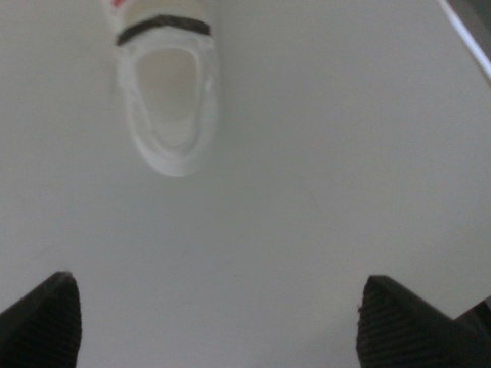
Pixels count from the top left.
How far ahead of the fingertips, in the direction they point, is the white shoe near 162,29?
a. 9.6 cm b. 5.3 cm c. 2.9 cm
a
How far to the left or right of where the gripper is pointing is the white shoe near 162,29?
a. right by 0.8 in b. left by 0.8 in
b
